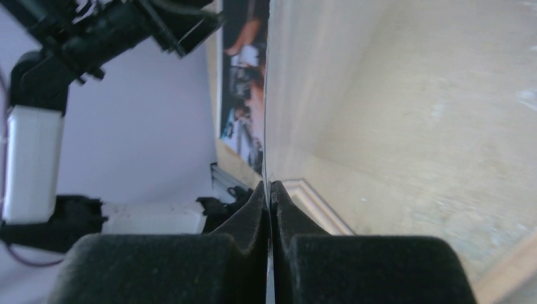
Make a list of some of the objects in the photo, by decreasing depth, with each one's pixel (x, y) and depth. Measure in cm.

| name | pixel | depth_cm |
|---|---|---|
| color photo print | [244, 37] | 58.4 |
| wooden frame | [511, 273] | 25.6 |

